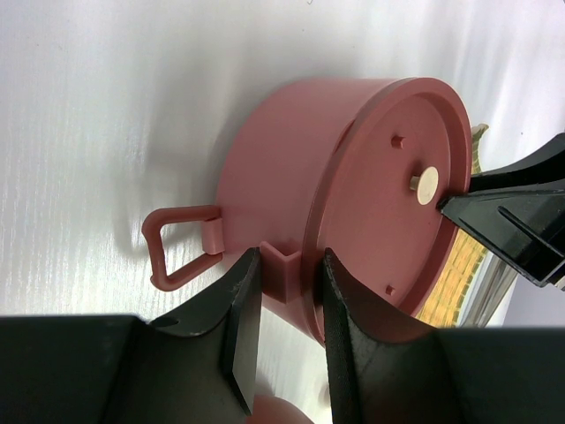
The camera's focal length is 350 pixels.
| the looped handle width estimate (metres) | 0.035 |
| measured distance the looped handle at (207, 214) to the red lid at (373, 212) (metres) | 0.081 |
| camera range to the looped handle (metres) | 0.164 |
